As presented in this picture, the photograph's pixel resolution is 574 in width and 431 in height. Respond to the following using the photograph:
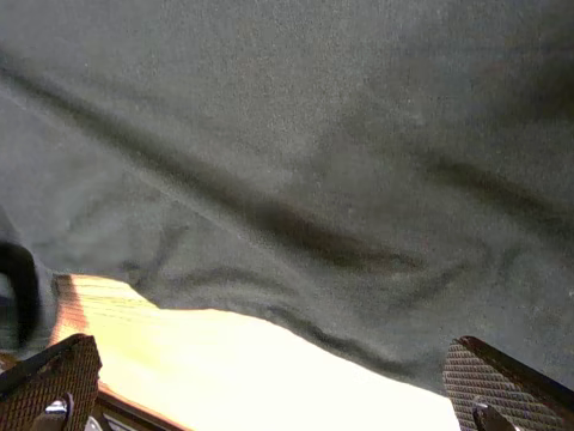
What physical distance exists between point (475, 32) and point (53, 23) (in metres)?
0.198

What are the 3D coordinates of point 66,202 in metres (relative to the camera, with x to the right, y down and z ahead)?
(-0.158, -0.009, 0.270)

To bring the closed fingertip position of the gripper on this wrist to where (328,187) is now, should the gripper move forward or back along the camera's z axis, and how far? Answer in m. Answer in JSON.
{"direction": "forward", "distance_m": 0.075}

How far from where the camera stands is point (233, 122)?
175mm

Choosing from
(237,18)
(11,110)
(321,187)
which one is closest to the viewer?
(237,18)

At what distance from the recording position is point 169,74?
0.178 metres

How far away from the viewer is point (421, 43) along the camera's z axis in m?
0.128

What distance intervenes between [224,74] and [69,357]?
0.412 ft

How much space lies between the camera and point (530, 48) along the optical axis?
0.381 ft

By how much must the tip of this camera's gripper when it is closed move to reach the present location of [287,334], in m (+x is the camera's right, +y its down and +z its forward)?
(0.004, 0.036, 0.134)

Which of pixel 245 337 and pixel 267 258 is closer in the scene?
pixel 267 258

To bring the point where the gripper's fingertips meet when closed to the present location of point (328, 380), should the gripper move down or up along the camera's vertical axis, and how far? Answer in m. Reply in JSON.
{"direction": "down", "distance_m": 0.064}

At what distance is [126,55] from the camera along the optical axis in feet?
0.602

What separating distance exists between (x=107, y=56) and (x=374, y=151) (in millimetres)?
141

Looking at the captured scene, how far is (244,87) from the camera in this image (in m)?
0.164

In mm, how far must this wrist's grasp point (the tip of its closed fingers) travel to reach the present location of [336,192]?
90

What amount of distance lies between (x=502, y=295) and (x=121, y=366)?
0.343m

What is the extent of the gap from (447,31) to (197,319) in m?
0.223

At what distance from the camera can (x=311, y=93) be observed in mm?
153

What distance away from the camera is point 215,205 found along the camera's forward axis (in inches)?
7.98

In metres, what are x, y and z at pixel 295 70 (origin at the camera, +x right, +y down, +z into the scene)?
(0.003, -0.056, 0.151)

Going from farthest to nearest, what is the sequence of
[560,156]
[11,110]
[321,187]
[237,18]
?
[11,110], [321,187], [237,18], [560,156]

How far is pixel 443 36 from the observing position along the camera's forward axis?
4.89 inches

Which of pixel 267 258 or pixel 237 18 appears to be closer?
pixel 237 18

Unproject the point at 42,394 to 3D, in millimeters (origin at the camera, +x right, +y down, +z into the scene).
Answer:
(-47, 34, 72)

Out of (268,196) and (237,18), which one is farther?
(268,196)

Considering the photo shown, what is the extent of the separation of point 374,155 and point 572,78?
0.064m
